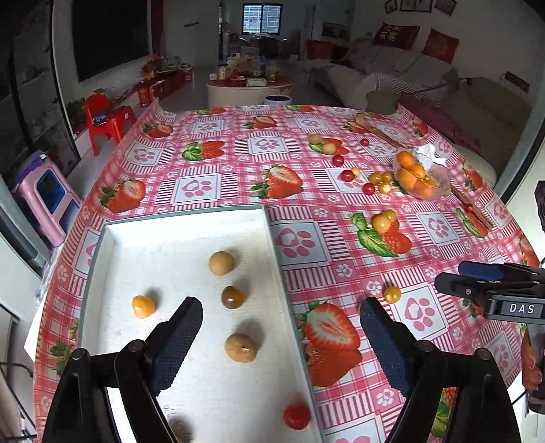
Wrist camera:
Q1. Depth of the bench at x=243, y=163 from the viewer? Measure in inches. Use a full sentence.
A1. From the lens, the bench at x=243, y=163 is about 15.2 inches away.

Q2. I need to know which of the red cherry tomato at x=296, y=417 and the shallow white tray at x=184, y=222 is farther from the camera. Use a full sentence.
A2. Given the red cherry tomato at x=296, y=417 and the shallow white tray at x=184, y=222, the farther one from the lens is the shallow white tray.

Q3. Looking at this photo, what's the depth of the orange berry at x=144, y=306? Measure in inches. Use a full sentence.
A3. Measured from the camera, the orange berry at x=144, y=306 is 7.1 inches away.

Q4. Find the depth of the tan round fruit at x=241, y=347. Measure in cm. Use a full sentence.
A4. The tan round fruit at x=241, y=347 has a depth from the camera of 15.8 centimeters.

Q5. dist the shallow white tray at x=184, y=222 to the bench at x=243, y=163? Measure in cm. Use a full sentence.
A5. The 3D distance between the shallow white tray at x=184, y=222 and the bench at x=243, y=163 comes to 17.3 centimeters.

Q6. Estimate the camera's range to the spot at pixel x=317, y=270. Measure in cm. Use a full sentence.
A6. From where the picture was taken, the spot at pixel x=317, y=270 is about 24.5 centimeters away.

